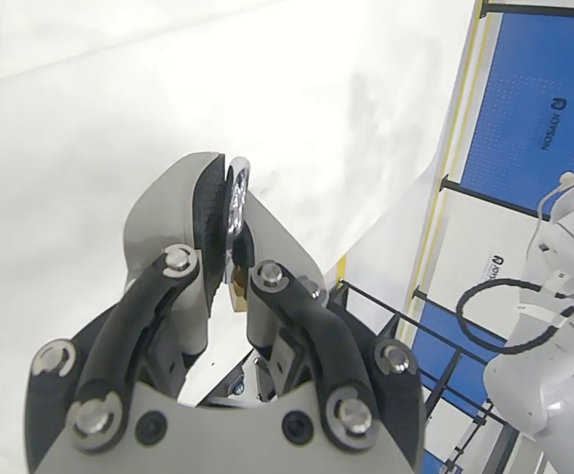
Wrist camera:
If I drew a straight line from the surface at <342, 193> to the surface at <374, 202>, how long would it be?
About 10.4 cm.
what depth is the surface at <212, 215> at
About 11.2 cm.
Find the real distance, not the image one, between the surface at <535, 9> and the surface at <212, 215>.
About 307.7 cm.
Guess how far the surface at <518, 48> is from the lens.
About 244.4 cm.
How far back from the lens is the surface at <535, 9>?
About 223.9 cm.
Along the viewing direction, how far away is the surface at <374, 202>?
About 44.9 cm.
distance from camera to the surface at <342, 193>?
About 35.9 cm.
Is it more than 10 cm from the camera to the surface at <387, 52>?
Yes.
